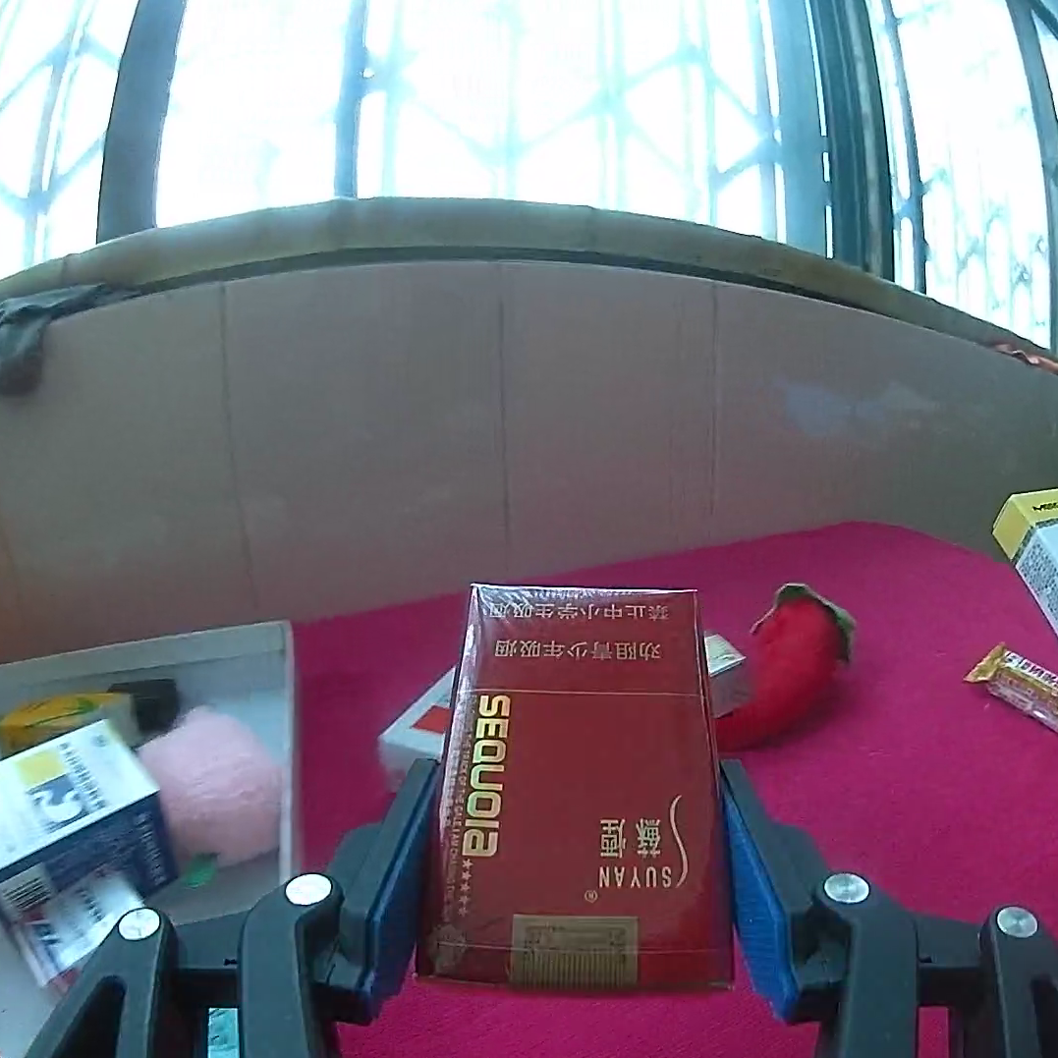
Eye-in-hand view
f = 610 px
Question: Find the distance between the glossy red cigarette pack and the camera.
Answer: 3.8 inches.

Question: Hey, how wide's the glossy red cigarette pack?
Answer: 1.9 inches.

